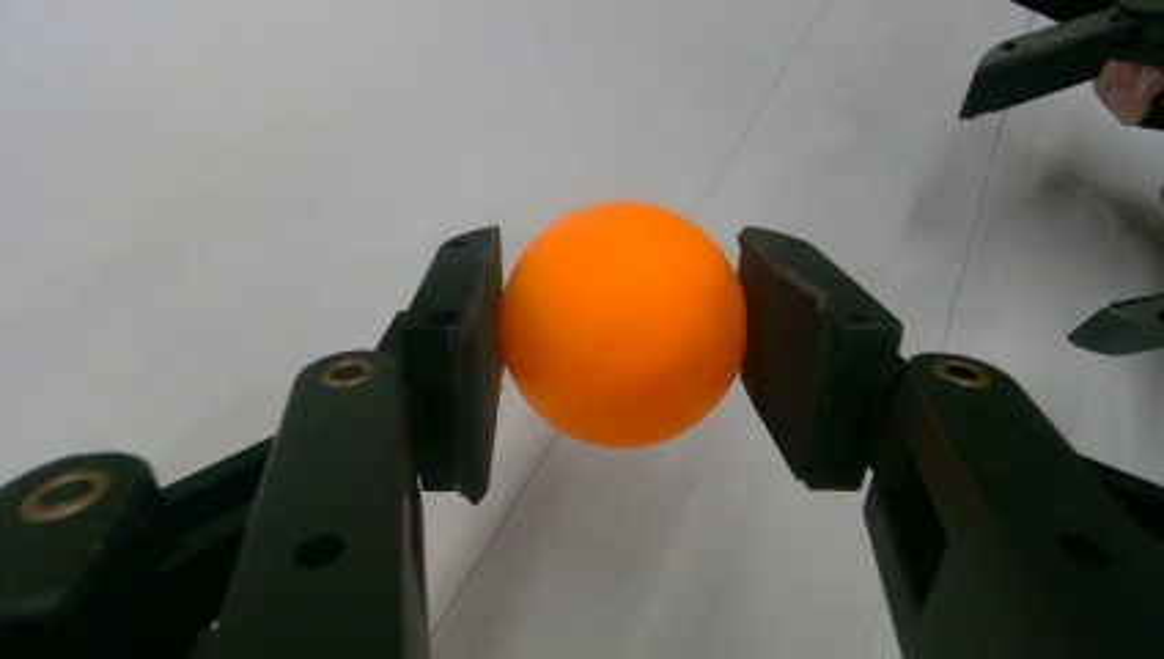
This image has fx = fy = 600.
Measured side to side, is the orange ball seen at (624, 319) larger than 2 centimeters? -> yep
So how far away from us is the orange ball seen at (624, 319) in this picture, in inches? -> 3.2 inches
